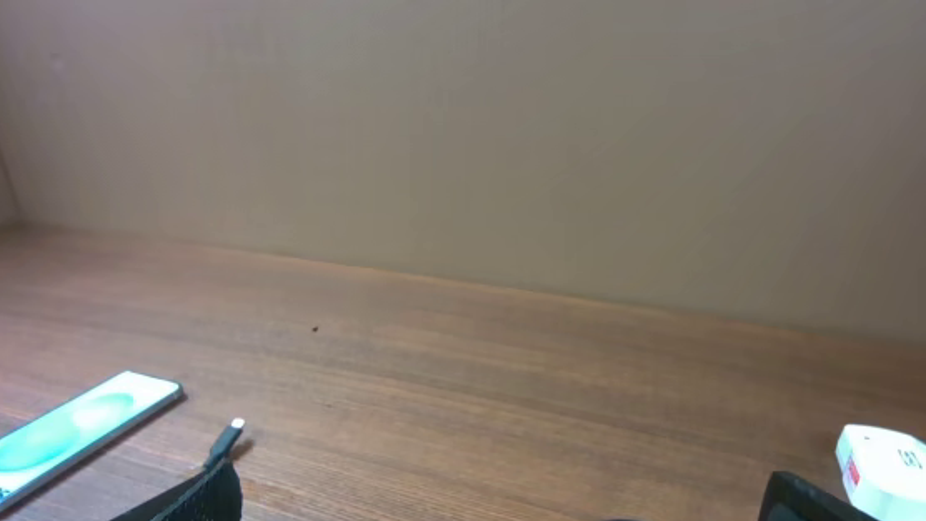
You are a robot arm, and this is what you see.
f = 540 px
Along the gripper's pointing direction, would the phone lie beyond a 9 cm advance?
yes
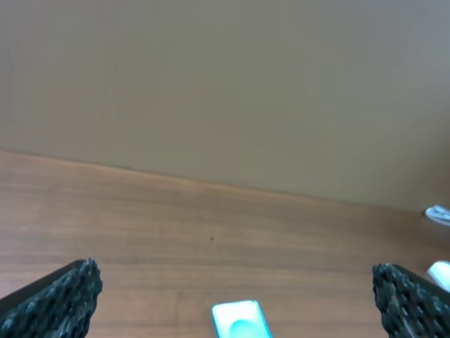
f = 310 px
Along the gripper's pointing direction, would the phone lie beyond a 50 cm advance?
no
